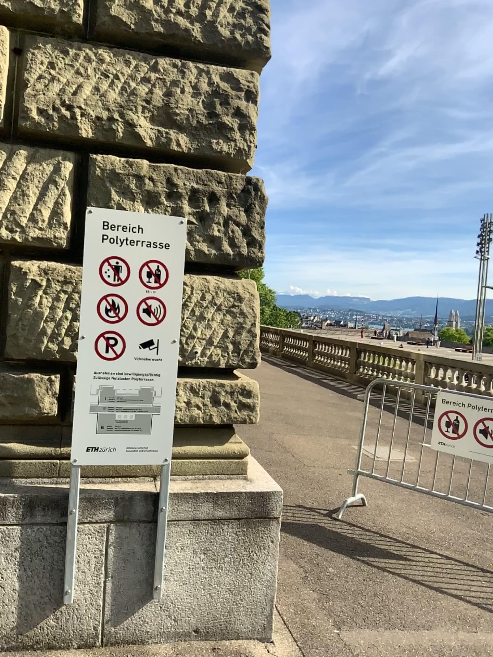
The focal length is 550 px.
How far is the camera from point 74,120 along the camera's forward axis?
2.47 meters

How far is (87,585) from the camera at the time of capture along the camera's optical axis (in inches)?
94.9

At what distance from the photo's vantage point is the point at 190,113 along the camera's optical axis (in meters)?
2.58

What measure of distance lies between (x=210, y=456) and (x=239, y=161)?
4.73ft

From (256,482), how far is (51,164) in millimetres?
1764

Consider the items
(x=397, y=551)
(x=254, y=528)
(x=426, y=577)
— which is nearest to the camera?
(x=254, y=528)

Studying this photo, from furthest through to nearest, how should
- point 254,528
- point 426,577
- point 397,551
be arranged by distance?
1. point 397,551
2. point 426,577
3. point 254,528

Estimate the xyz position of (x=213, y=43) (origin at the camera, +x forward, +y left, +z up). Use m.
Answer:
(2.62, 0.15, 1.33)

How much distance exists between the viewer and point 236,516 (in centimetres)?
257

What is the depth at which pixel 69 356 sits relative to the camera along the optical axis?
2.55 meters

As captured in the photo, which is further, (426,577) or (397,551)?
(397,551)

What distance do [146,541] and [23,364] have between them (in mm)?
980

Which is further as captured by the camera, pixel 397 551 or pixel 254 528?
pixel 397 551

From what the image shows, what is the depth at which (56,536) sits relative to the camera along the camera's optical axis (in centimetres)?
240

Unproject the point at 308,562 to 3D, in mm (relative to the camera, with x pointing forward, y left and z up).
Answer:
(3469, -396, -1525)

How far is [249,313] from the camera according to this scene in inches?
111

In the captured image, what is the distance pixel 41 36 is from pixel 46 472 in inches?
77.5

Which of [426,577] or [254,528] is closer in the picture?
[254,528]

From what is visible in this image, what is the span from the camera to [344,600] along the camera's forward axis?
305 cm

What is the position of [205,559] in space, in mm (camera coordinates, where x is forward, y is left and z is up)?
(2545, 186, -1107)

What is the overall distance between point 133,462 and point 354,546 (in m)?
2.11

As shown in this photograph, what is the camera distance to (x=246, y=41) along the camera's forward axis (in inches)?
104

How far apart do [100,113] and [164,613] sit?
2.30 metres
